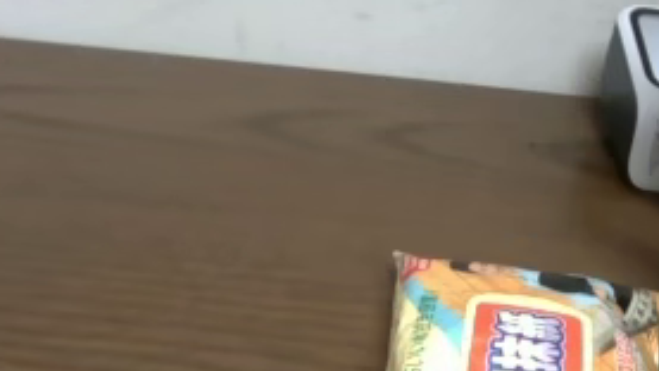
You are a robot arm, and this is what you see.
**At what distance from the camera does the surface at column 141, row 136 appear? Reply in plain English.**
Close to 0.473 m.

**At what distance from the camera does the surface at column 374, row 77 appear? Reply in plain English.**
Close to 0.572 m.

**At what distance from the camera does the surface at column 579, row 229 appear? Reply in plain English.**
Close to 0.426 m.

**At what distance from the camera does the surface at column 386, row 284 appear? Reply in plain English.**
Close to 0.372 m.

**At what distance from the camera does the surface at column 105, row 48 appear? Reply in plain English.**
Close to 0.568 m.

